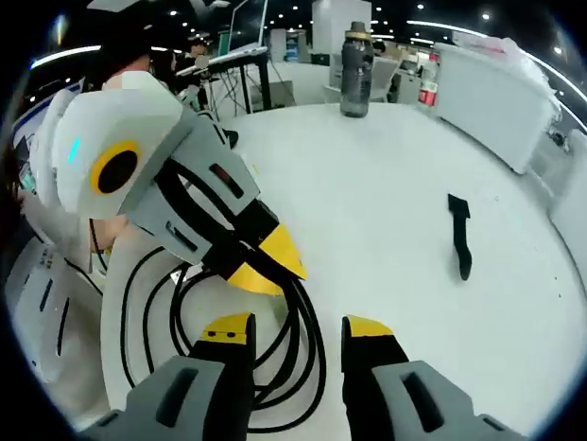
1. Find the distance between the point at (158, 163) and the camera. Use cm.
9.1 cm.
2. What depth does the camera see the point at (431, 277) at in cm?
14.3 cm.
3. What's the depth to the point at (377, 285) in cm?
14.7 cm.
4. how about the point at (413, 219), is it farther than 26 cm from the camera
No.
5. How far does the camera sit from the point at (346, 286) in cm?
14.9 cm.
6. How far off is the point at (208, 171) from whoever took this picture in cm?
10.6 cm.
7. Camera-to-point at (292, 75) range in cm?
146.8 cm.
